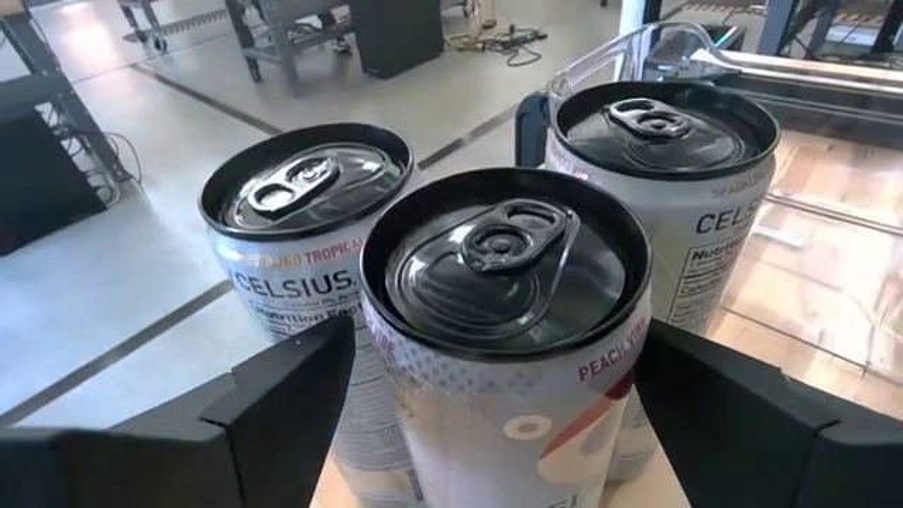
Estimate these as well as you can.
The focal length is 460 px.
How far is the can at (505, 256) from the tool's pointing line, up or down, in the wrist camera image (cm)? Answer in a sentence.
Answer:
Shift 2.6 cm up to line up.
